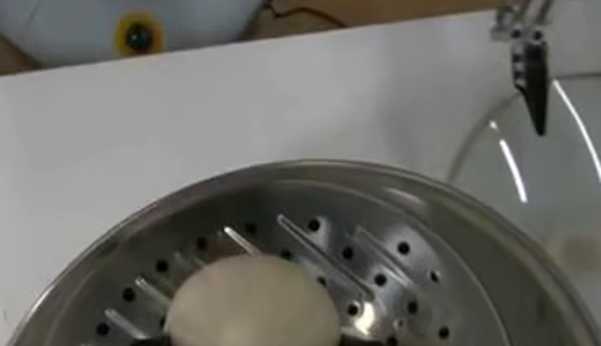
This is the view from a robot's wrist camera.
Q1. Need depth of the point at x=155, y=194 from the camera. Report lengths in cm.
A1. approximately 41.9 centimetres

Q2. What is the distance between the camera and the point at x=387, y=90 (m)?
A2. approximately 0.476 metres

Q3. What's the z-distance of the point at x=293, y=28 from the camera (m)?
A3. approximately 1.200 metres

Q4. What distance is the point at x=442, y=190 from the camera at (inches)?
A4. approximately 9.4 inches

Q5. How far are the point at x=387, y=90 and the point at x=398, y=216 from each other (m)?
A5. approximately 0.196 metres

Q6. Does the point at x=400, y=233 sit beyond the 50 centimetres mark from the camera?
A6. no

